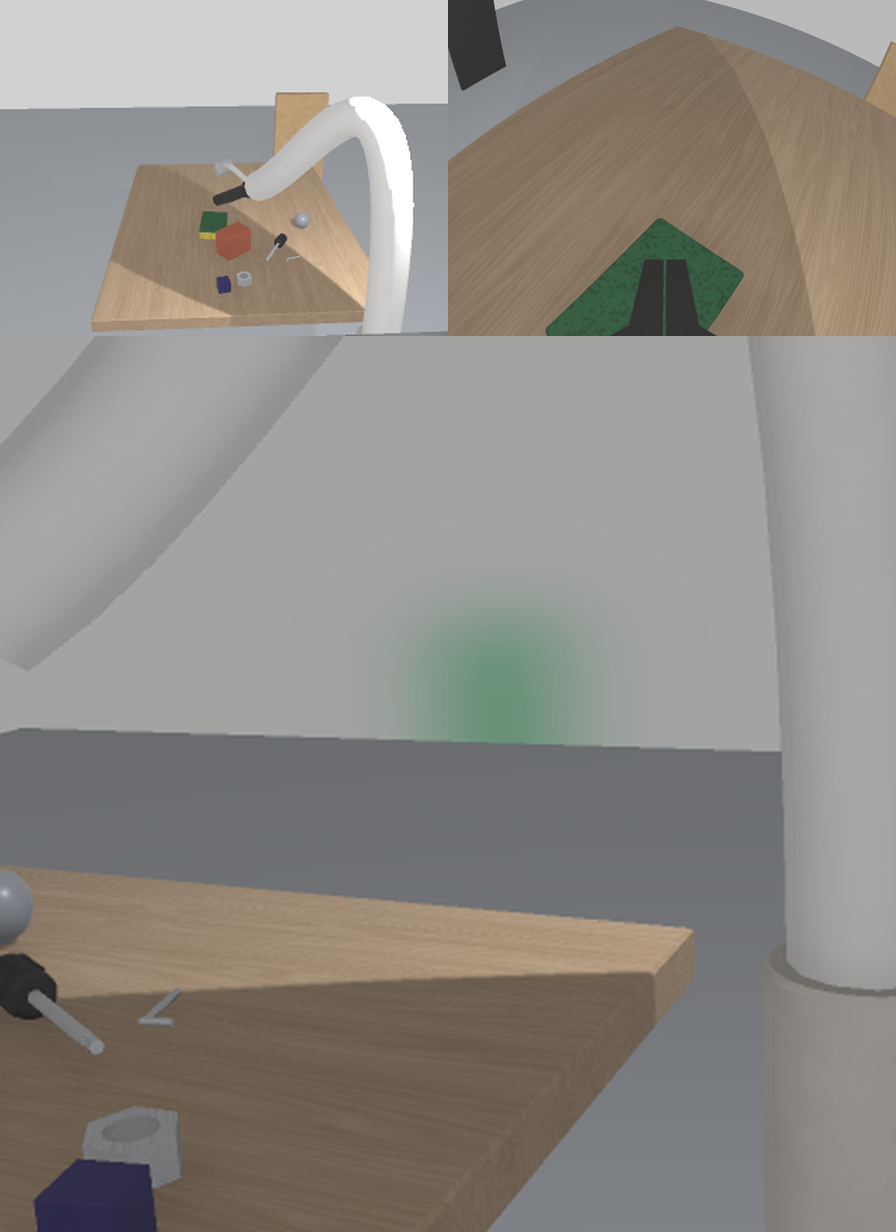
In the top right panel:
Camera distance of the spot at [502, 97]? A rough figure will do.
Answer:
168cm
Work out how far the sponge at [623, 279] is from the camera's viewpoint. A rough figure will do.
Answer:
16cm
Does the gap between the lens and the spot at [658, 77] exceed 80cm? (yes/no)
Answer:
no
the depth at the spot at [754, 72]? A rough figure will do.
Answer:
43cm
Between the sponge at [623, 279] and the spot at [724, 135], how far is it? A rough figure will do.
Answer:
20cm
